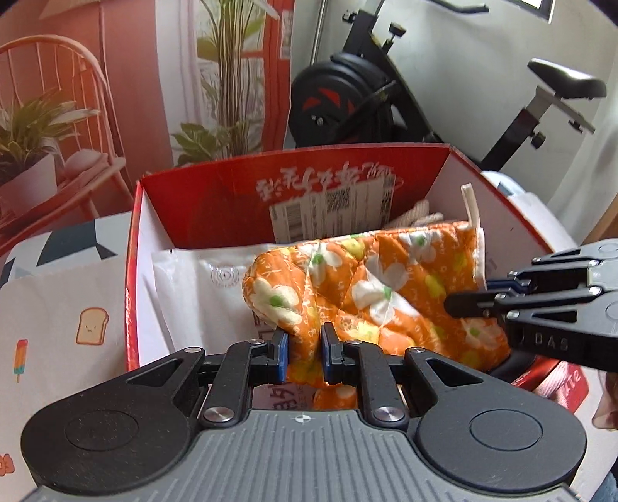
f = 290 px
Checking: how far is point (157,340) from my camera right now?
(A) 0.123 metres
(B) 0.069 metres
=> (A)
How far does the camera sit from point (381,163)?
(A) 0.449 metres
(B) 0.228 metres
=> (B)
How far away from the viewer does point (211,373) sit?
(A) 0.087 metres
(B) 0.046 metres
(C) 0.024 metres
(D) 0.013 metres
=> (A)
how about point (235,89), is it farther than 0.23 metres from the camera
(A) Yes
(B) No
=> (A)
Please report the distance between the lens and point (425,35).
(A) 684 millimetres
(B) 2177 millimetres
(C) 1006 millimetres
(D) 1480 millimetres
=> (A)
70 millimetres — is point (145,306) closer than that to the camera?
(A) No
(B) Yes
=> (A)
